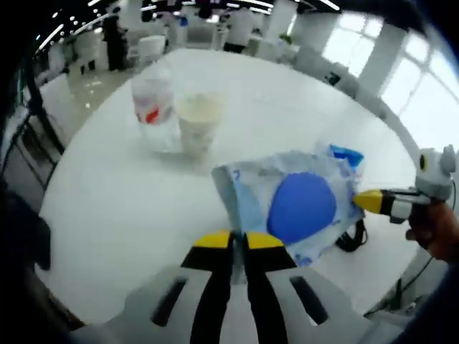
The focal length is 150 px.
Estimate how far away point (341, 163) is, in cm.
19.2
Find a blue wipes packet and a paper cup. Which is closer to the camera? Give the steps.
Blue wipes packet: pixel (346, 153), depth ≈ 27.7 cm
Paper cup: pixel (198, 122), depth ≈ 17.5 cm
Depths: 17.5 < 27.7
Answer: paper cup
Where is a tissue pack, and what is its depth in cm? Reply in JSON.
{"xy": [290, 203], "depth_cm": 14.4}
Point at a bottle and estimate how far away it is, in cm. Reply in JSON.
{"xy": [154, 108], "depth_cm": 16.3}
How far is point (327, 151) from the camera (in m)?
0.284
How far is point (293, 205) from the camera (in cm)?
14.4
